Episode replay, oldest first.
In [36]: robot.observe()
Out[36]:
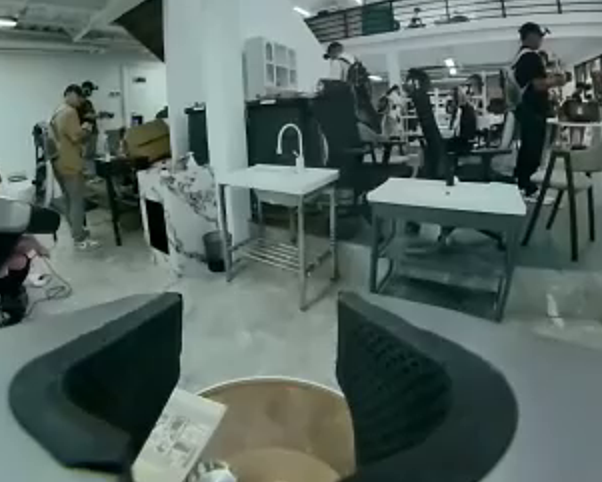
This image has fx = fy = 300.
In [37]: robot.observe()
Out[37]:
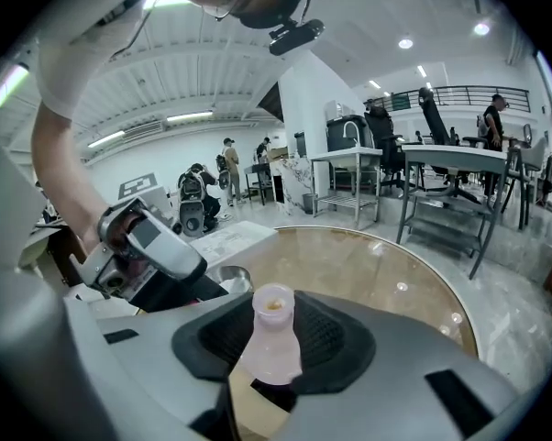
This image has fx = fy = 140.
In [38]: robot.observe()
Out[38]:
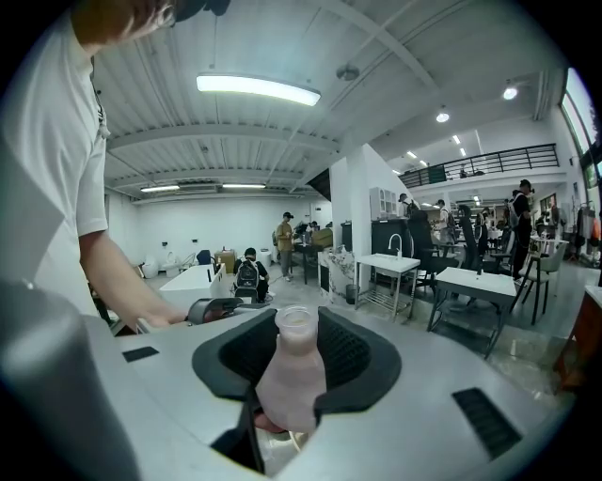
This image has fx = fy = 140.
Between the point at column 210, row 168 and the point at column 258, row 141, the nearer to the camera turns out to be the point at column 258, row 141.
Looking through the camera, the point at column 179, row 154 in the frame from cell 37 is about 3.87 m away.
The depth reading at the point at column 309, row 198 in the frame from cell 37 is 2.04 m.
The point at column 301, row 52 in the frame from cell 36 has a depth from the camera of 4.29 m.
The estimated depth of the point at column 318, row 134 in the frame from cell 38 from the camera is 2.27 m.
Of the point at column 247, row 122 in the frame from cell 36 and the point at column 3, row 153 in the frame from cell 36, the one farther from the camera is the point at column 3, row 153 in the frame from cell 36.
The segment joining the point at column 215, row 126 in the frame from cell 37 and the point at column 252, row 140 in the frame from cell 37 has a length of 1.39 m.
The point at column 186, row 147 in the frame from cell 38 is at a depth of 2.08 m.
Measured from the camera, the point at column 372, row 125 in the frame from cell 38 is 1.69 m away.
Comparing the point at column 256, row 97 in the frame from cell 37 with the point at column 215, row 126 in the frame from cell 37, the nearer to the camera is the point at column 256, row 97 in the frame from cell 37.
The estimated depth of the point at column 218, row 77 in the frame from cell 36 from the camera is 2.03 m.
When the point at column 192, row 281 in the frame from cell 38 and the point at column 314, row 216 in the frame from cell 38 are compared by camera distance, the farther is the point at column 314, row 216 in the frame from cell 38.
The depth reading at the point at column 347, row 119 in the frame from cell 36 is 2.25 m.
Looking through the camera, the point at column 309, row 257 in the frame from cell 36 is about 2.33 m away.
